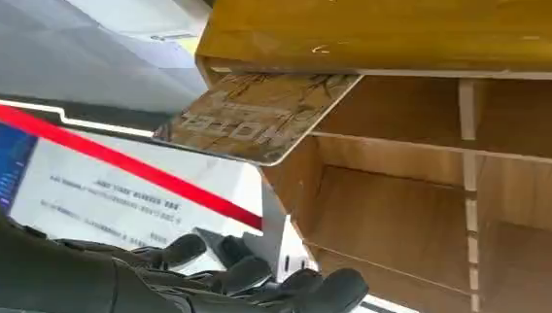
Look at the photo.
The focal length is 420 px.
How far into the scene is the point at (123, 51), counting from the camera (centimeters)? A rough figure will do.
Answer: 254 cm
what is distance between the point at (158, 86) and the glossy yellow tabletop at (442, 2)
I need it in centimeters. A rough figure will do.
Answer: 305 cm
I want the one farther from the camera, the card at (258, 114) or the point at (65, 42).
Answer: the point at (65, 42)
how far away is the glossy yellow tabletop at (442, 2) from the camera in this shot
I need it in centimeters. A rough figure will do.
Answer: 12 cm
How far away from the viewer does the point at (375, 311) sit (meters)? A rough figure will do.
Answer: 3.24 m
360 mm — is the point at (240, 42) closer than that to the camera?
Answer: yes
